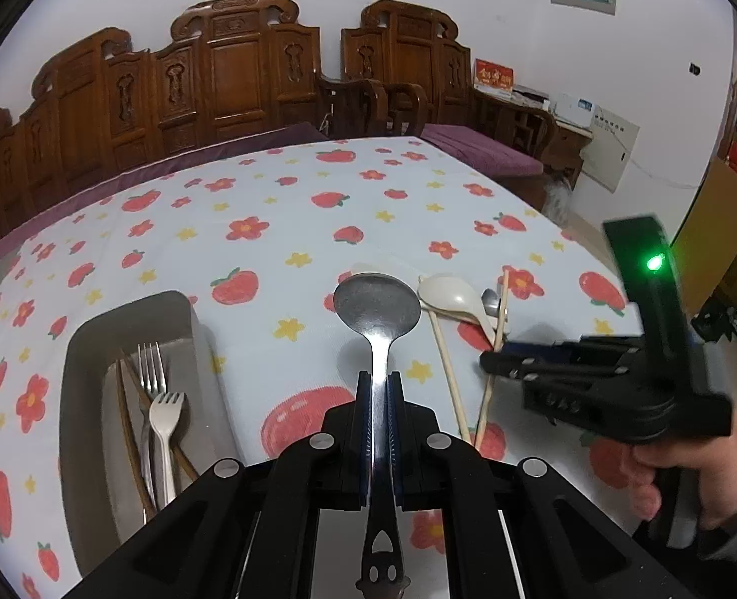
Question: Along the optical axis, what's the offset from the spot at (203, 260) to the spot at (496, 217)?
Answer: 114 mm.

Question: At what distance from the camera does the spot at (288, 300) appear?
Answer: 279 mm.

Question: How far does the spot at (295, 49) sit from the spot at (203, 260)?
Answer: 1155 mm.

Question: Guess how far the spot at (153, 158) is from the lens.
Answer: 895 mm.

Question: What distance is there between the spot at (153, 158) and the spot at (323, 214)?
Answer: 1035 mm.

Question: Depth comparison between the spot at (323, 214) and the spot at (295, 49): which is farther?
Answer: The spot at (295, 49).

